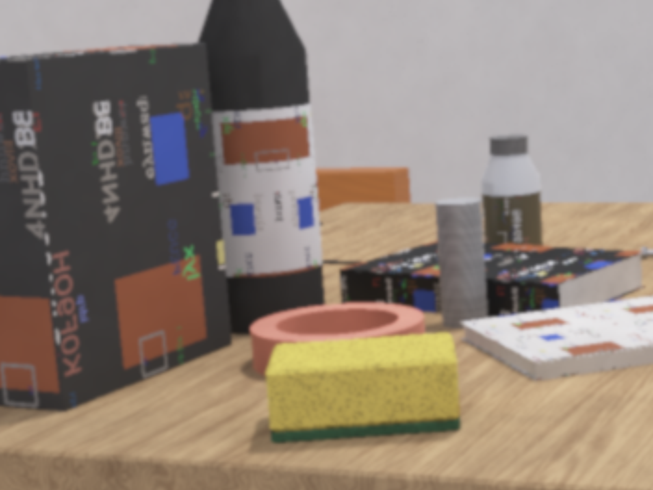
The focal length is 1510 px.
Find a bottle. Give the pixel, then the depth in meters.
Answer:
(511, 193), 1.161 meters

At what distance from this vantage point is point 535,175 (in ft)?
3.835

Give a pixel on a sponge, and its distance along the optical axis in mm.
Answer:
(362, 388), 761 mm

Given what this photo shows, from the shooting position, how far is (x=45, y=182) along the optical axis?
33.34 inches

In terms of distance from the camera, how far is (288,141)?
1.012 metres

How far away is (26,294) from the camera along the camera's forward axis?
0.862 m

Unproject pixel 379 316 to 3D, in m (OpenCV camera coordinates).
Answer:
(0.034, 0.045, 0.962)

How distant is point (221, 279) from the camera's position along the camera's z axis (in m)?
0.990

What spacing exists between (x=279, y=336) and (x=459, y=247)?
15.3 centimetres

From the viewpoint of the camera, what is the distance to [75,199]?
0.868 m

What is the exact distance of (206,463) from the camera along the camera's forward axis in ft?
2.454

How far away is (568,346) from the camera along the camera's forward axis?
0.877m

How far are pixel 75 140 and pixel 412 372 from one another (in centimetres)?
24.5

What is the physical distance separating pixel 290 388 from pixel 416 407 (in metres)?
0.064

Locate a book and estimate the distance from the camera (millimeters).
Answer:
(505, 273), 1036 millimeters

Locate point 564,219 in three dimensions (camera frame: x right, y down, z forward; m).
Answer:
(0.227, -0.024, 1.435)
